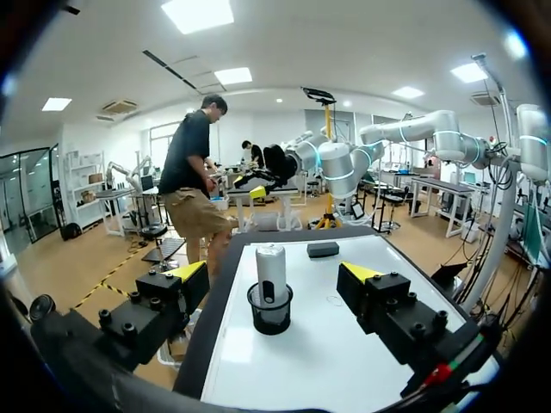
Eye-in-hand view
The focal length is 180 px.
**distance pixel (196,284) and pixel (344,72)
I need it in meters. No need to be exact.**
Best guess: 3.56 meters.

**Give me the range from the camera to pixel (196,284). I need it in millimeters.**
Roughly 86 millimeters.

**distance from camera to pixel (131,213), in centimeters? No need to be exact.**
It's roughly 138 centimeters from the lens.

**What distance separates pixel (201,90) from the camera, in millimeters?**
About 3060 millimeters from the camera.

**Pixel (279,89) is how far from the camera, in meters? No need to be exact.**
That's 3.34 meters.

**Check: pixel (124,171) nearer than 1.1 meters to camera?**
No

